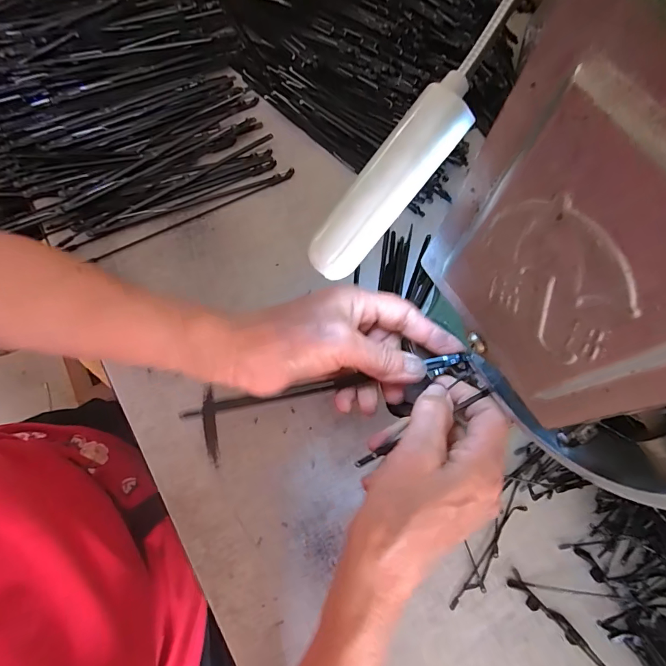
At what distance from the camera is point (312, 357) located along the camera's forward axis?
22.5cm

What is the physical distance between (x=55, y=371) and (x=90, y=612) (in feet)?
3.270

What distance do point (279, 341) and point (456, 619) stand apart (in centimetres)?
22.1

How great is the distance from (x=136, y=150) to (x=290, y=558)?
36.5 centimetres

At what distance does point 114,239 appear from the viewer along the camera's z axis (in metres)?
0.345

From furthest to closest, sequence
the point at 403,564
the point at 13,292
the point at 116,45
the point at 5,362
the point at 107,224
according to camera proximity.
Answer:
the point at 5,362, the point at 116,45, the point at 107,224, the point at 13,292, the point at 403,564

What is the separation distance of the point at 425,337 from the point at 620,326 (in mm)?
154

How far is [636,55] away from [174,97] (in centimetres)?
41.1

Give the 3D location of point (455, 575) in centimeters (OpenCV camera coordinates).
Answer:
(8.4, 16.6, 27.5)

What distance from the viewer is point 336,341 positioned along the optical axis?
22.5cm

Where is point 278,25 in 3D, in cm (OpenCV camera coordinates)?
(-5.8, -32.9, 42.8)

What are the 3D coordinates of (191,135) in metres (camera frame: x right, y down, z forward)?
(-0.134, -0.188, 0.380)

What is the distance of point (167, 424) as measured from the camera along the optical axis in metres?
0.298

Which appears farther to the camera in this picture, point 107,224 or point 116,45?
point 116,45

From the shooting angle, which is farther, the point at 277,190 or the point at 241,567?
the point at 277,190

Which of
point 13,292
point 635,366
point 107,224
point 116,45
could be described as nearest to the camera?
point 635,366

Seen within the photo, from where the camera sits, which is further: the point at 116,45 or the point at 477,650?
the point at 116,45

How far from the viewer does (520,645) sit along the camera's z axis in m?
0.262

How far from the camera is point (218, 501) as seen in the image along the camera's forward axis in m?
0.284

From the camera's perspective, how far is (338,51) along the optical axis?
1.277ft

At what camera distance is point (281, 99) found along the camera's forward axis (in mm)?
393

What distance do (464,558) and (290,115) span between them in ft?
1.349
